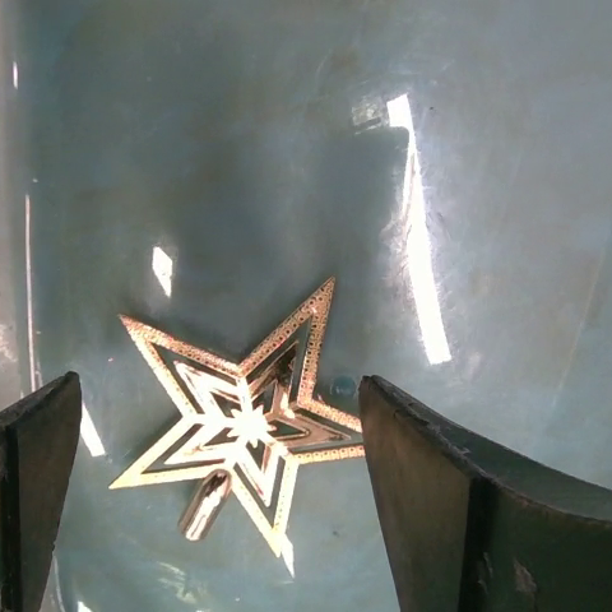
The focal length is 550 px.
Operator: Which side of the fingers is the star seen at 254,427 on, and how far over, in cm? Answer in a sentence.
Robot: Taken left-right from the claw, the star seen at 254,427 is located 1.0 centimetres to the right.
